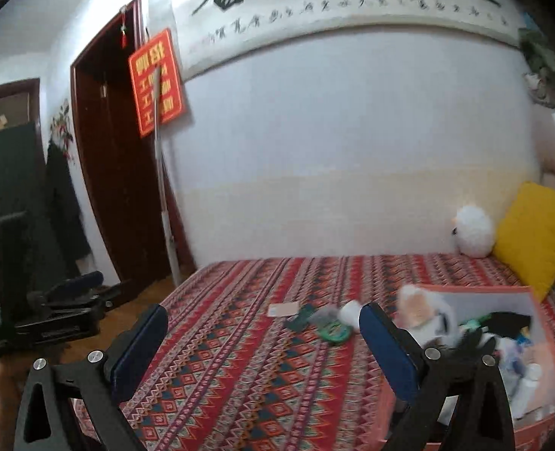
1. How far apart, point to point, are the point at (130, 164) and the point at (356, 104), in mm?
1613
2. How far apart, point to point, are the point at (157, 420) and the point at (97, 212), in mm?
1592
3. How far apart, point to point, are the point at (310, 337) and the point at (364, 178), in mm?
558
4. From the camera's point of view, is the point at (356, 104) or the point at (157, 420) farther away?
point at (356, 104)
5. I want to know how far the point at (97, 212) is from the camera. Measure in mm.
1348
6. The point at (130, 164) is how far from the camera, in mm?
1506
